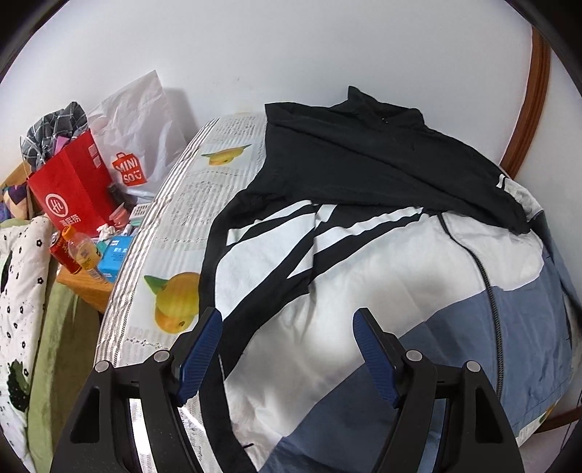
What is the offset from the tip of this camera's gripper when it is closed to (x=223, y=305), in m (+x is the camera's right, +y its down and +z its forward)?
(-0.045, 0.003, 0.022)

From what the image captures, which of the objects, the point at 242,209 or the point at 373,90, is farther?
the point at 373,90

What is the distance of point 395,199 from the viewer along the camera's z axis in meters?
0.250

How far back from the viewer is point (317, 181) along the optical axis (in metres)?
0.262

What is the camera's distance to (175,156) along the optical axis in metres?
0.444

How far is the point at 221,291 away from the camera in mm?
161

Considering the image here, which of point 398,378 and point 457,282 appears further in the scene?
point 457,282

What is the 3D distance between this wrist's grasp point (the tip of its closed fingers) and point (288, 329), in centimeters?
4.1

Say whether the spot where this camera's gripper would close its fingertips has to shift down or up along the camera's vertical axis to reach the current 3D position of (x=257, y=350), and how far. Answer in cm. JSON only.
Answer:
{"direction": "down", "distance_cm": 3.4}

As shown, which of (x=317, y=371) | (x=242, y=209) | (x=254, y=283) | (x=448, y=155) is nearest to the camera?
(x=317, y=371)

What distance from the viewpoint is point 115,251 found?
342 millimetres

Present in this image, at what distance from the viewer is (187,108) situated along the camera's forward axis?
42.3 centimetres

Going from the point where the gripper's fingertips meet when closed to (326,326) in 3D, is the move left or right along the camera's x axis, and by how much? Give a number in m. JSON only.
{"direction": "right", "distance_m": 0.030}

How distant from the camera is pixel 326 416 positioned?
11.9 centimetres

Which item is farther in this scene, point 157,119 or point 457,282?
point 157,119

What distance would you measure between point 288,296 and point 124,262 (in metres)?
0.187

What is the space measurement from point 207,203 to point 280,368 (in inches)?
7.73

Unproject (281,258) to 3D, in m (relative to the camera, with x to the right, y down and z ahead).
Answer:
(-0.004, 0.006, 0.184)

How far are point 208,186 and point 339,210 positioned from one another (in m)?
0.166

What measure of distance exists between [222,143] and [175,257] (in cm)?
23.5

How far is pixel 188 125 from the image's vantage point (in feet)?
1.510

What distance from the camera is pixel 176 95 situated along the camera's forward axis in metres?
0.391

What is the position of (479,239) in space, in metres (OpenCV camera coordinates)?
(0.259, -0.016, 0.219)

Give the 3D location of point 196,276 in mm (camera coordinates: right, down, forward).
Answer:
(-82, 23, 192)

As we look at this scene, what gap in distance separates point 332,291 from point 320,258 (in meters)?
0.033

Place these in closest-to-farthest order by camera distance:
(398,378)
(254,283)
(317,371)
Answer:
1. (398,378)
2. (317,371)
3. (254,283)

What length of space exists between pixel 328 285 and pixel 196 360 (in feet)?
0.434
